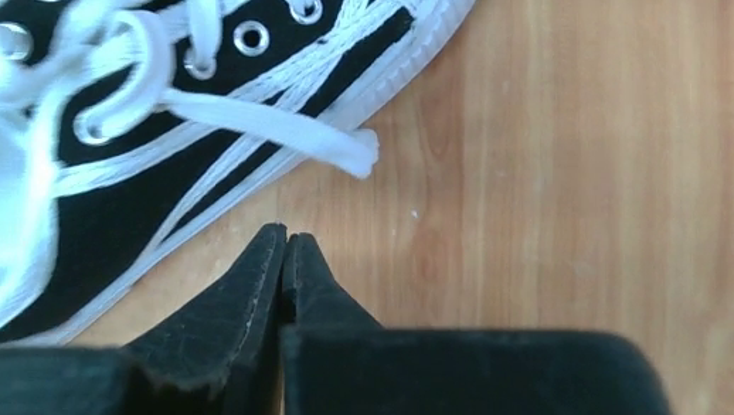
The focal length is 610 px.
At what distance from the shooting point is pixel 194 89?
5.56 inches

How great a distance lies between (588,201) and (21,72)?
0.17m

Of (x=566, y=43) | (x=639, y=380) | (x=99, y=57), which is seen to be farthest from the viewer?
(x=566, y=43)

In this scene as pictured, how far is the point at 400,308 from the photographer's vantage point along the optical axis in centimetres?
20.7

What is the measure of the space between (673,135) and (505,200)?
0.06 metres

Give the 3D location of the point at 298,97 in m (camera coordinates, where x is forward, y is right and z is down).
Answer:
(0.152, -0.018, -0.028)

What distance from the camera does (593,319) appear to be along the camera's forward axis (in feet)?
0.68

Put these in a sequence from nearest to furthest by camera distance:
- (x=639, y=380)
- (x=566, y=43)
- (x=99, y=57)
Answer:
(x=639, y=380) < (x=99, y=57) < (x=566, y=43)

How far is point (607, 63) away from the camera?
19.6 centimetres

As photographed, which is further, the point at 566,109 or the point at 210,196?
the point at 566,109

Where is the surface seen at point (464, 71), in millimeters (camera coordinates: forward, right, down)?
(197, 31, -44)

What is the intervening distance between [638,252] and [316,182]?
0.11 m

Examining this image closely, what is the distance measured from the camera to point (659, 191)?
20.1 cm

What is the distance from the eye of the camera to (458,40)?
0.643 feet

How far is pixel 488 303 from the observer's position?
206 millimetres

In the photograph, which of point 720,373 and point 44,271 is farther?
point 720,373

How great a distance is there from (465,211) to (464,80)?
43 mm

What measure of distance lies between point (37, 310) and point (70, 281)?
11 millimetres

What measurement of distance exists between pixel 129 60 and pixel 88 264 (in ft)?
0.17

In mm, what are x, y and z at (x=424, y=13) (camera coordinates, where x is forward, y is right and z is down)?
(160, 15, -51)

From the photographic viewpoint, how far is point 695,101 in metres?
0.20

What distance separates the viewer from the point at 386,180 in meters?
0.20

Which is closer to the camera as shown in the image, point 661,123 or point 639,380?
point 639,380
